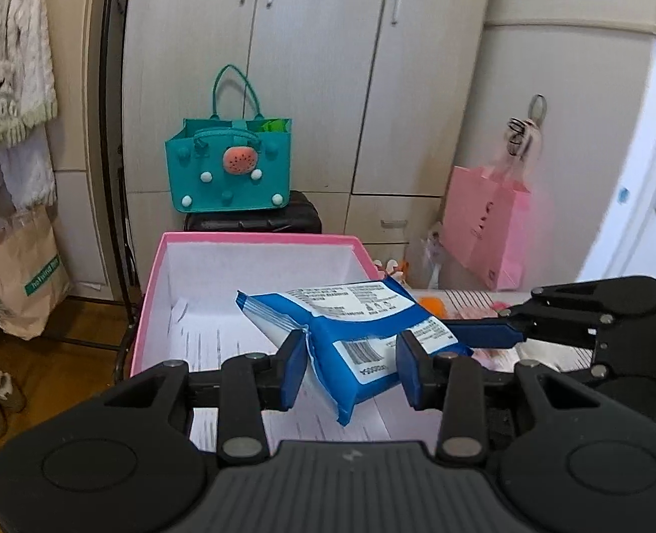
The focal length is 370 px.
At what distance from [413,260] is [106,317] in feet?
3.818

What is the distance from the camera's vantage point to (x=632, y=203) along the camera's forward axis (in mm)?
586

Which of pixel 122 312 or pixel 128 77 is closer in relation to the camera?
pixel 128 77

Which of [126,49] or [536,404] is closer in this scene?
[536,404]

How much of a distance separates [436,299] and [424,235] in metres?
0.887

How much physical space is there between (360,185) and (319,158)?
16.6 cm

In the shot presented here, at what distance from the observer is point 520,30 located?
81.9 centimetres

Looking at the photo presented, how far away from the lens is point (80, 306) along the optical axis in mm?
1232

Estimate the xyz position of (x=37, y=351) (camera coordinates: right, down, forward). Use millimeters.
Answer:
(-1044, 313, 1019)

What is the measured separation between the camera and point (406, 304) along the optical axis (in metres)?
0.214

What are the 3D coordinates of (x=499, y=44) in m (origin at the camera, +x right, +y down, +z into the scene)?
(0.526, -0.690, 0.931)

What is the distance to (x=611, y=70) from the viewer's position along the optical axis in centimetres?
53.2

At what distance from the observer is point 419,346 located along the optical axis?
13.2 centimetres

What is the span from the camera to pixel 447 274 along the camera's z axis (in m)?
1.213

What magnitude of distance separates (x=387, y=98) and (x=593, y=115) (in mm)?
599

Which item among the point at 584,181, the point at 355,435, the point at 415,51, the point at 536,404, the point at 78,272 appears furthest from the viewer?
the point at 78,272

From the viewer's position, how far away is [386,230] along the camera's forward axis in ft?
4.253

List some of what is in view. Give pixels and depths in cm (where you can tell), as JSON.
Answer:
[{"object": "pink paper bag", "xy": [487, 230], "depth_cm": 90.6}, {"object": "orange soft toy", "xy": [432, 304]}, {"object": "black suitcase", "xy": [263, 220], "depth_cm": 92.1}, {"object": "teal handbag", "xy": [230, 169], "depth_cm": 81.8}]
